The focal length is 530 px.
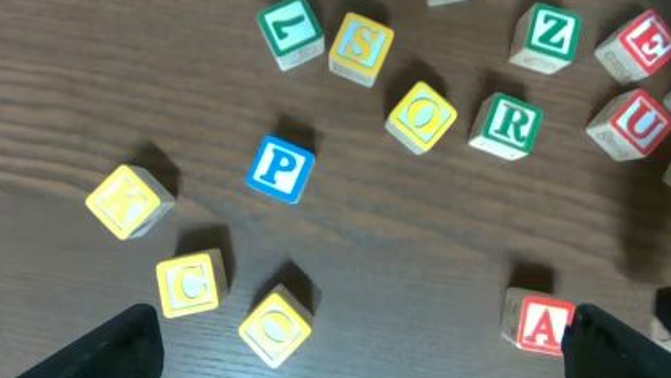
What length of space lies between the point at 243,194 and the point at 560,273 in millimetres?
201

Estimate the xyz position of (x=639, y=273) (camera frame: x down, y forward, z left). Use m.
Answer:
(0.053, 0.324, -0.191)

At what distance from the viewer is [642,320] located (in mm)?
323

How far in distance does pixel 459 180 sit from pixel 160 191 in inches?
7.03

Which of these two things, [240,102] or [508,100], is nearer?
[508,100]

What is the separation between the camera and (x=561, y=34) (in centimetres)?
29.7

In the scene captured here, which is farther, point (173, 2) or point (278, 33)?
point (173, 2)

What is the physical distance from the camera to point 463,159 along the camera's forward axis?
32.5cm

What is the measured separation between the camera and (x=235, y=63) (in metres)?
0.326

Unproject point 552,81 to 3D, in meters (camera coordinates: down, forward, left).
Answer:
(-0.069, 0.327, -0.139)

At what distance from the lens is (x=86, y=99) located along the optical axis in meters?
0.325

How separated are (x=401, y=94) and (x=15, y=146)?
23.8 centimetres

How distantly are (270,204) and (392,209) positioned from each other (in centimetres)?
7.4

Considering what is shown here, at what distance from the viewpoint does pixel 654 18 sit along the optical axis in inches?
11.70

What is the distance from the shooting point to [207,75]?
326 mm

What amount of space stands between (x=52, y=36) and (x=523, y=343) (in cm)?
33.5

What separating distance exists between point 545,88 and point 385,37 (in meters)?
0.113

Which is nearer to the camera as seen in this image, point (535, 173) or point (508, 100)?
point (508, 100)

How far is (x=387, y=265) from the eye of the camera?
12.72 inches

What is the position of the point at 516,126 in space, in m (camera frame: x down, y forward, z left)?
(-0.036, 0.296, -0.104)

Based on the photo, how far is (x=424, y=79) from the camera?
0.326 metres
